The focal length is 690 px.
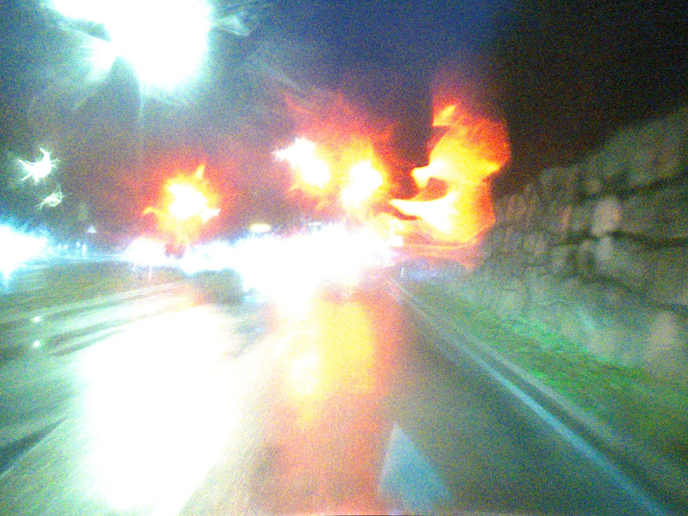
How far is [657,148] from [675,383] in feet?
9.27

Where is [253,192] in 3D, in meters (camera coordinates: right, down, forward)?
(-7.18, -5.01, 55.83)

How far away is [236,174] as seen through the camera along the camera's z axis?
182ft

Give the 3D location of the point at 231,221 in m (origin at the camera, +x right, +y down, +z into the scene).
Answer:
(-8.93, -2.76, 55.69)

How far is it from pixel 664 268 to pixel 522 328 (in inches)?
181

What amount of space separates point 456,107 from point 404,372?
25012mm

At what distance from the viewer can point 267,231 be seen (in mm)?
56031

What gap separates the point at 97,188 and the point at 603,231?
60469 millimetres

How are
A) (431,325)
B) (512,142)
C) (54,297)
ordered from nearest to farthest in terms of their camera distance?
(431,325) → (54,297) → (512,142)

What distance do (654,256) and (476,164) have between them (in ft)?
93.9

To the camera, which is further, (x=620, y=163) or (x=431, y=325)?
(x=431, y=325)

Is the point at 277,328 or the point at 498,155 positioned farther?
the point at 498,155

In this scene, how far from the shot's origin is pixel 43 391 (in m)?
7.39

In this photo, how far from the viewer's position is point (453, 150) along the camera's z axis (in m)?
35.9

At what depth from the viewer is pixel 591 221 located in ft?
32.7

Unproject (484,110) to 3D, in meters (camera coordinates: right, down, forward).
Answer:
(5.83, -5.83, 28.50)

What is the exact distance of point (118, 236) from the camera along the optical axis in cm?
6449

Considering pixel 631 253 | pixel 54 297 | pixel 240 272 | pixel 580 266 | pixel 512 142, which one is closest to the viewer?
pixel 631 253

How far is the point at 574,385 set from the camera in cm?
749

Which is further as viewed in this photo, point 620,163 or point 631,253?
point 620,163

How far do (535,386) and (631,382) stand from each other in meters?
1.33

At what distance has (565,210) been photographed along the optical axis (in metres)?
11.3

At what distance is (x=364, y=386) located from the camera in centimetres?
787
